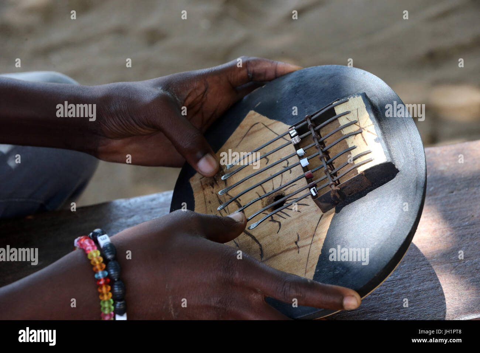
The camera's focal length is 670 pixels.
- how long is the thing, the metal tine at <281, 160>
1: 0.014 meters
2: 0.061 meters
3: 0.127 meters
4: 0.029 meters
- 3
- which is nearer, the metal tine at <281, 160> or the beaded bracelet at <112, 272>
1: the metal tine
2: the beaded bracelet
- 2
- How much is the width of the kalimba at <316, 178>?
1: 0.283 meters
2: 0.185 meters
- 2
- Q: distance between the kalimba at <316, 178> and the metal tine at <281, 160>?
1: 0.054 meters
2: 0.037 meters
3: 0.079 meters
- 2
